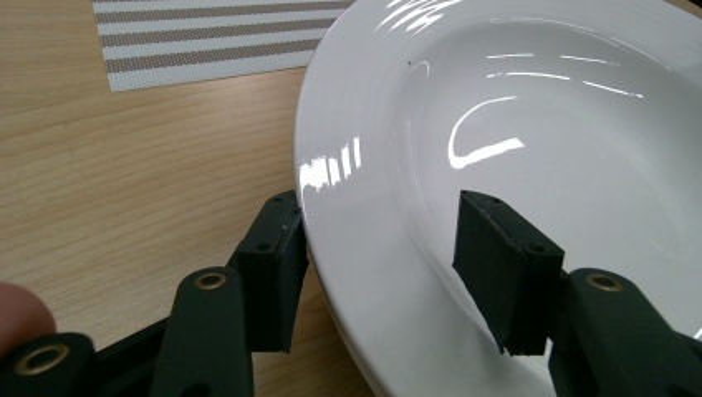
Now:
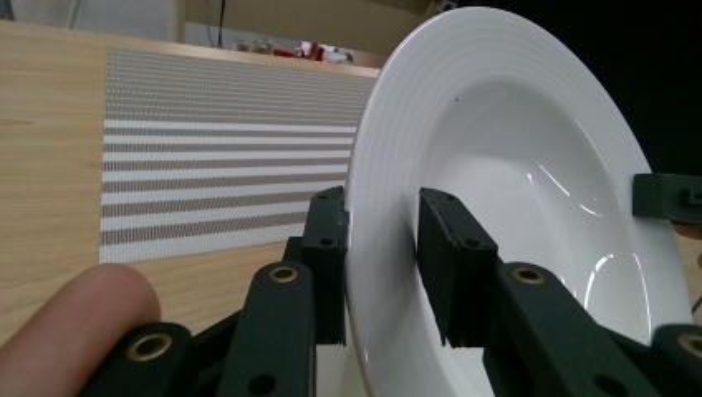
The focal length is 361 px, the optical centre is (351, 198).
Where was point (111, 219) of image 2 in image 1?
[114, 48]
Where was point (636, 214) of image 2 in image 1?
out of view
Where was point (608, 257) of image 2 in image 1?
out of view
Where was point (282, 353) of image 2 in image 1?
on the gripper
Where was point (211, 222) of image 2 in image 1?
[224, 50]
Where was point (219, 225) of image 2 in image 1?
[234, 52]
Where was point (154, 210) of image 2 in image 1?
[160, 40]
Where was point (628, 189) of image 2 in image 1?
out of view
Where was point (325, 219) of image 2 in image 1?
on the gripper
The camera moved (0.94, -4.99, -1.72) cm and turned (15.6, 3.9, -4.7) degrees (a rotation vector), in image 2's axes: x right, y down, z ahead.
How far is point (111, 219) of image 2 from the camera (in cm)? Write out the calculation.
Same point in image 1: (114, 48)
Lens distortion: small
Corrected for the turn = (114, 48) rotated by (-15.6, -3.9, 4.7) degrees = (107, 131)
Parallax in y = 131 - 219 = -88 px
Pixels from centre = 131 - 198 = -67 px
Depth = (focal length × move down - pixels from centre × move ahead) / parallax = (361 × (-4.99) - (-67) × (-1.72)) / (-88) = (-1801.39 - 115.24) / (-88) = -1916.63 / (-88) = 21.8 cm
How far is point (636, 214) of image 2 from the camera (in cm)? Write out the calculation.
Same point in image 1: out of view, so can't triangulate
Estimated depth ≈ 18.9 cm
